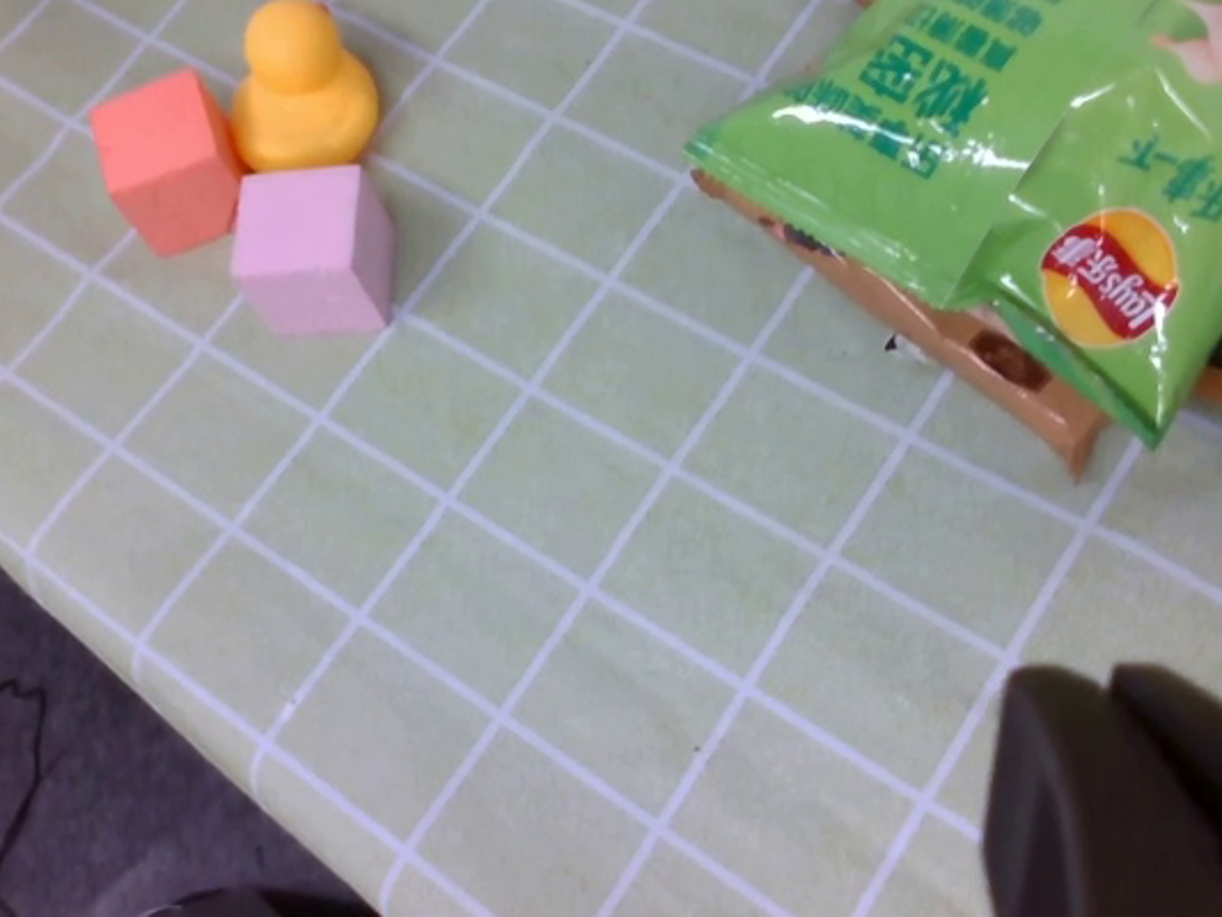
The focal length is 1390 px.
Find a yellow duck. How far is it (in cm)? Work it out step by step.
Position in the image: (306, 108)
Opposite edges: (241, 84), (374, 84)
Apparent size = 374 − 241 = 133 px
Actual size ≈ 4.0 cm
Depth = focal length × actual size / apparent size = 1390 × 4.0 / 133 = 41.8 cm
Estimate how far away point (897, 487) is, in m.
0.364
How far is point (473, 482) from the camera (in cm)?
38.8
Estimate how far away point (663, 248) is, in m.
0.408
